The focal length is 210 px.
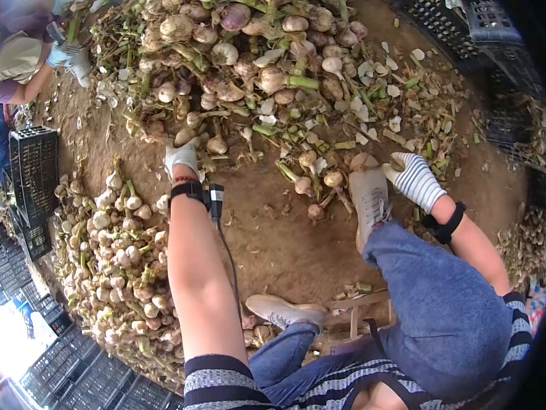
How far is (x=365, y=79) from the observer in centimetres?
38.0

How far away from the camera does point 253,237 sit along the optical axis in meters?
0.541

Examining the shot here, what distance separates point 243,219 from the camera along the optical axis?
1.742 ft

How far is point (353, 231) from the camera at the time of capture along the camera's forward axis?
50.2 cm

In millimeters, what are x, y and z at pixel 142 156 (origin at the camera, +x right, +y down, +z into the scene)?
(-376, -141, 510)

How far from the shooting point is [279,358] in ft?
1.288

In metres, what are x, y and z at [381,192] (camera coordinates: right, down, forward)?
(0.242, -0.025, 0.419)

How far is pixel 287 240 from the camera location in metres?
0.536

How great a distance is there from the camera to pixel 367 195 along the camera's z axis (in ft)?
1.395

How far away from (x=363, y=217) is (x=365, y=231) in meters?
0.033

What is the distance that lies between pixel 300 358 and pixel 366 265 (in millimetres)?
308

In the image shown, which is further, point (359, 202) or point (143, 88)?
point (359, 202)

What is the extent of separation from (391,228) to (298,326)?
357mm

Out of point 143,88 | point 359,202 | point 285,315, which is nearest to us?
point 143,88

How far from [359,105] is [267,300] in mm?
564

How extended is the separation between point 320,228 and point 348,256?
0.393 feet

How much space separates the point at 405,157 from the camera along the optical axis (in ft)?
1.007

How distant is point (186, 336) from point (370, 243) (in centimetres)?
35.3

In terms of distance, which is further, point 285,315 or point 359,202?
point 285,315

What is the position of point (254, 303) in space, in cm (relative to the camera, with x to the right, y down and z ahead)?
(-4.9, 29.7, 58.0)

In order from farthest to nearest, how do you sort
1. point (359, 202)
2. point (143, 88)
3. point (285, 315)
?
point (285, 315) > point (359, 202) > point (143, 88)

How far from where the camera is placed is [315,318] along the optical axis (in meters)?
0.548

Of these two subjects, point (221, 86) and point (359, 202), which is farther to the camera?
point (359, 202)
